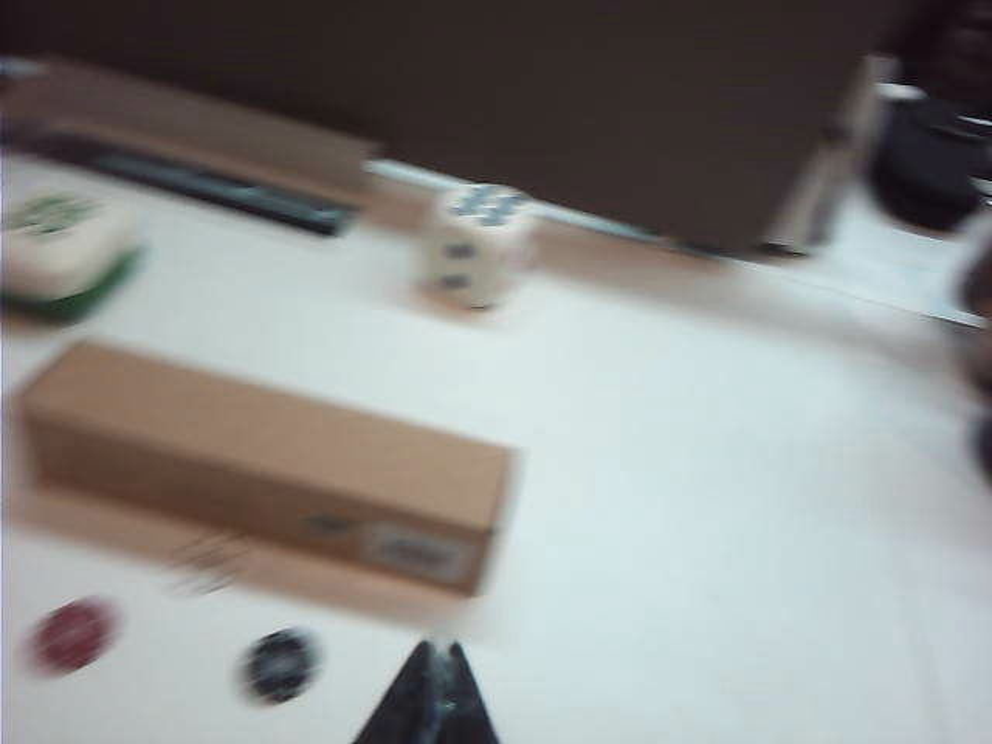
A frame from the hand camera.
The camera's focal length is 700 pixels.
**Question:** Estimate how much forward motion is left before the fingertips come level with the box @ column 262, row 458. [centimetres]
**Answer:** Still 25.0 cm.

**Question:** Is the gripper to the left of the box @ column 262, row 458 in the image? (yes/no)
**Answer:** no

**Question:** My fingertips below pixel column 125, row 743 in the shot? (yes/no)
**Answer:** No.

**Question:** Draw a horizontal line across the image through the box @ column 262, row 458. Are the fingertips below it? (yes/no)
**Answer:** Yes.

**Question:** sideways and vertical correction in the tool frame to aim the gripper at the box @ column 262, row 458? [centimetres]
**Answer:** You'd move 13.3 cm left and 17.0 cm down.

